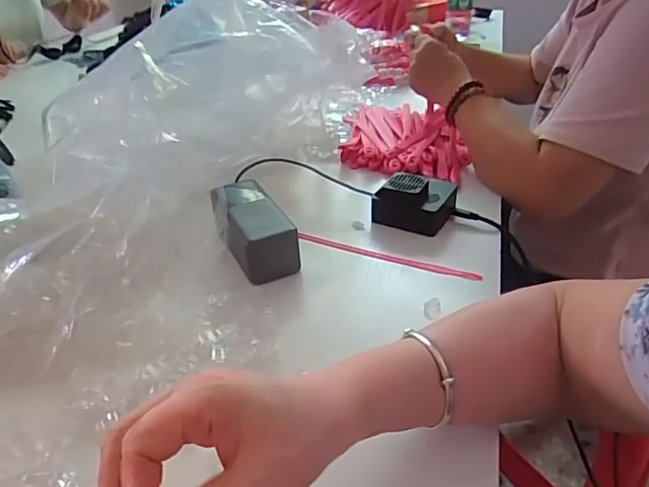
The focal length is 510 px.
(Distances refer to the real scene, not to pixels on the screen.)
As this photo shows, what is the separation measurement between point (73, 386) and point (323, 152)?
0.47 m

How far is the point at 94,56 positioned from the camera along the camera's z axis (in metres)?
1.42

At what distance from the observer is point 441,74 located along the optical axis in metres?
0.72

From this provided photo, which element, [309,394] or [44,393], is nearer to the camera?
[309,394]

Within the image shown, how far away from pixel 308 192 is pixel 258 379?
1.505 ft

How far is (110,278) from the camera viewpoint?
0.46 meters

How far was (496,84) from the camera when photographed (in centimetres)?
93.1

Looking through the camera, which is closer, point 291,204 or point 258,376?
point 258,376

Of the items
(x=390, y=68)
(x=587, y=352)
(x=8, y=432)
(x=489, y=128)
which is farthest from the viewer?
(x=390, y=68)

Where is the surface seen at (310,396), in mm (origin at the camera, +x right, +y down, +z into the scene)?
(-7, 75, 247)

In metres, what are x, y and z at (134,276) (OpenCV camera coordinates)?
(-0.176, 0.031, 0.470)

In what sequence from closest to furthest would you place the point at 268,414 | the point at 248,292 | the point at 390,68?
the point at 268,414 < the point at 248,292 < the point at 390,68

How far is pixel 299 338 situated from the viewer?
1.405 feet

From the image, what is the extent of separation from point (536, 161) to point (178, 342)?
1.408ft

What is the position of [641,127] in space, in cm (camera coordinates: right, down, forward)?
(33.2, -12.2, 53.1)

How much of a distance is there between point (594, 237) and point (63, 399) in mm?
667

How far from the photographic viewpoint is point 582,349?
0.32 m

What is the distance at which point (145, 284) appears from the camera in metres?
0.47

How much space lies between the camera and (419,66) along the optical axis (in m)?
0.71

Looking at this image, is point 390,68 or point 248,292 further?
point 390,68

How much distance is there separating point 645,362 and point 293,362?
23.7cm

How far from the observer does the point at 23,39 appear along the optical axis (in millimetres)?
1656

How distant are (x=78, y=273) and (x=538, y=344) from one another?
0.39 metres
